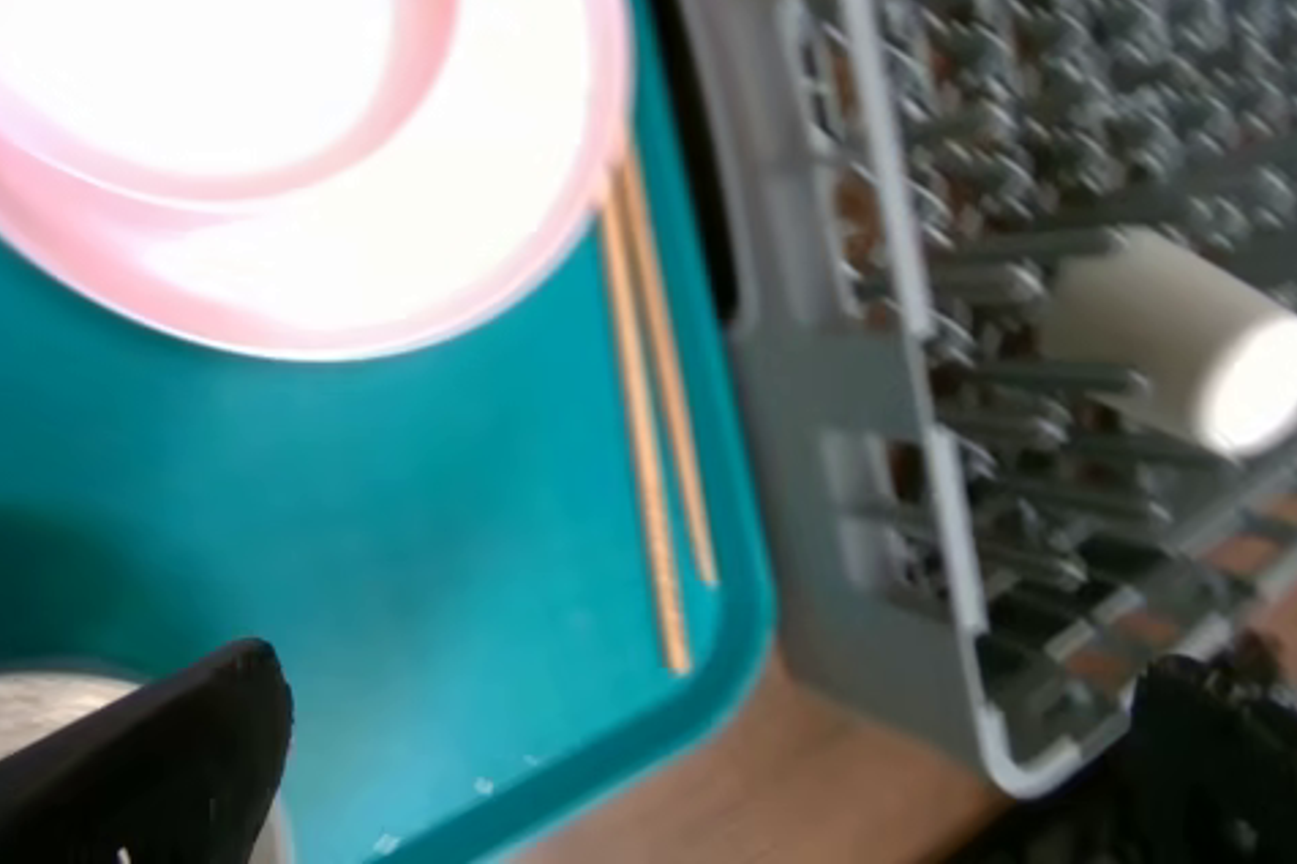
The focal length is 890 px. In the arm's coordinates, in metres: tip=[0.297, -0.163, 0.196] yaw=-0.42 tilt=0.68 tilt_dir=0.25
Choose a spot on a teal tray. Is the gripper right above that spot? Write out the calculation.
Teal tray: pixel (132, 497)
Where the gripper would land: (350, 452)
Gap right in the image ≈ -0.056 m
Gap up in the image ≈ -0.009 m
Image right, in the arm's axes = (cos(yaw), sin(yaw)) = (cos(-0.42), sin(-0.42)) = (0.913, -0.408)
Image up, in the arm's axes = (-sin(yaw), cos(yaw)) = (0.408, 0.913)
Move = gap right * image right + gap up * image up = -0.056 * (0.913, -0.408) + (-0.009) * (0.408, 0.913) = (-0.055, 0.015) m
Goal = tip + move = (0.297, -0.163) + (-0.055, 0.015) = (0.242, -0.148) m
Length of the move = sqrt((-0.055)^2 + 0.015^2) = 0.057 m
Lined up (within 0.02 m)? 0.057 >= 0.02, so no
